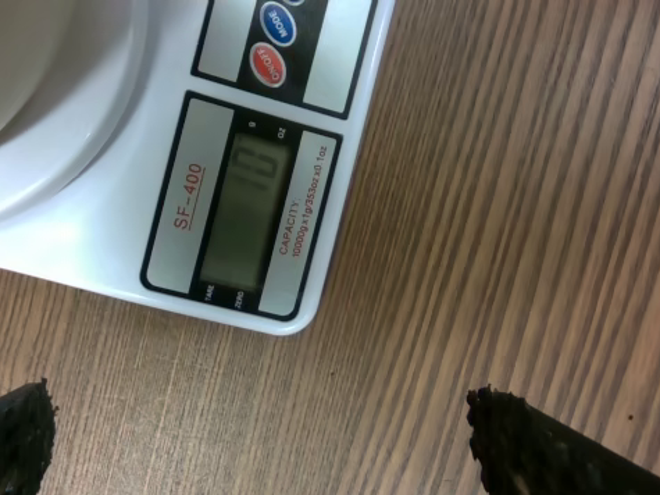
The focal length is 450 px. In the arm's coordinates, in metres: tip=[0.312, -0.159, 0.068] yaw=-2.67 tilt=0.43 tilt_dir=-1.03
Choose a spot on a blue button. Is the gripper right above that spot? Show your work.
Blue button: pixel (277, 20)
Where the gripper would land: (277, 342)
Offset right in the image ≈ -0.001 m
Offset up in the image ≈ 0.110 m
Image right, in the arm's axes = (cos(yaw), sin(yaw)) = (cos(-2.67), sin(-2.67)) = (-0.891, -0.454)
Image up, in the arm's axes = (-sin(yaw), cos(yaw)) = (0.454, -0.891)
Move = offset right * image right + offset up * image up = -0.001 * (-0.891, -0.454) + 0.110 * (0.454, -0.891) = (0.051, -0.098) m
Goal = tip + move = (0.312, -0.159) + (0.051, -0.098) = (0.363, -0.257) m
Distance to move = sqrt(0.051^2 + (-0.098)^2) = 0.110 m
Lined up (within 0.02 m)? 0.110 >= 0.02, so no
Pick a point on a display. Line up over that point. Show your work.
Display: pixel (249, 210)
Where the gripper would land: (277, 342)
Offset right in the image ≈ -0.010 m
Offset up in the image ≈ 0.047 m
Image right, in the arm's axes = (cos(yaw), sin(yaw)) = (cos(-2.67), sin(-2.67)) = (-0.891, -0.454)
Image up, in the arm's axes = (-sin(yaw), cos(yaw)) = (0.454, -0.891)
Move = offset right * image right + offset up * image up = -0.010 * (-0.891, -0.454) + 0.047 * (0.454, -0.891) = (0.030, -0.037) m
Goal = tip + move = (0.312, -0.159) + (0.030, -0.037) = (0.342, -0.196) m
Distance to move = sqrt(0.030^2 + (-0.037)^2) = 0.048 m
Lined up to begin with (within 0.02 m)? 0.048 >= 0.02, so no
